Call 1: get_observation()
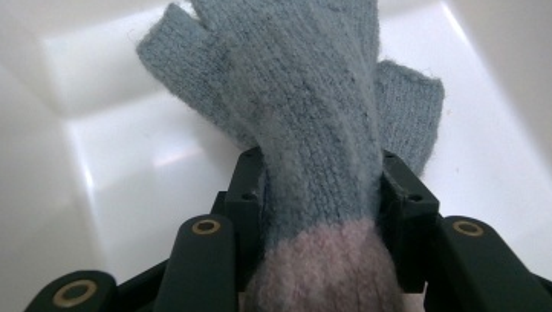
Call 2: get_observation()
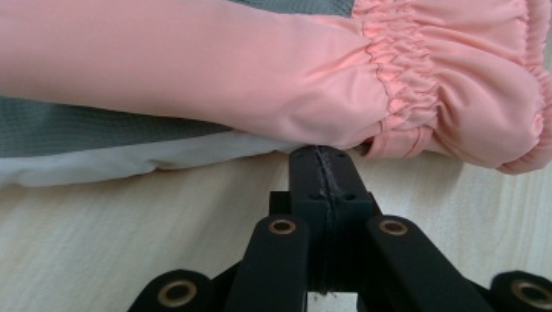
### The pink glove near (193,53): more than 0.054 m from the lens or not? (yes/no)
Yes.

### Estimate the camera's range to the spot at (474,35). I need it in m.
Approximately 0.095 m.

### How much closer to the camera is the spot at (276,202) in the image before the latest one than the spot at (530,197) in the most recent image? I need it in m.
0.059 m.

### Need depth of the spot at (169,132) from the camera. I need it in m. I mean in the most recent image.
Approximately 0.089 m.

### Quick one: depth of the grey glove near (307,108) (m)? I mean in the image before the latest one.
Approximately 0.088 m.

